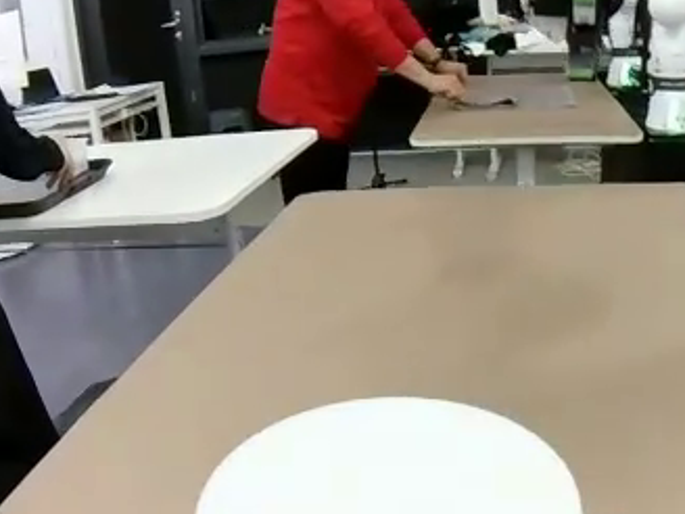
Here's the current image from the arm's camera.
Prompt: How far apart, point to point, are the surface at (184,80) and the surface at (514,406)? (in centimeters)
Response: 503.9 centimeters

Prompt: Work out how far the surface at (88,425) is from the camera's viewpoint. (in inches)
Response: 21.8 inches

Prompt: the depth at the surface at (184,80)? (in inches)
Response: 205.0 inches

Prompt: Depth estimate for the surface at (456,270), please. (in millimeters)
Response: 773 millimeters

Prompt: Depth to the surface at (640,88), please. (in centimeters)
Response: 231.2 centimeters

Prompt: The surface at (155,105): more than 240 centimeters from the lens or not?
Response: yes

